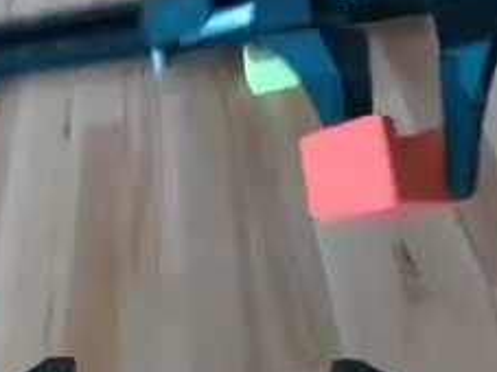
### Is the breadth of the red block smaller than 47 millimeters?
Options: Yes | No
Yes

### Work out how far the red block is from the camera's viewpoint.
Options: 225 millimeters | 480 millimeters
225 millimeters

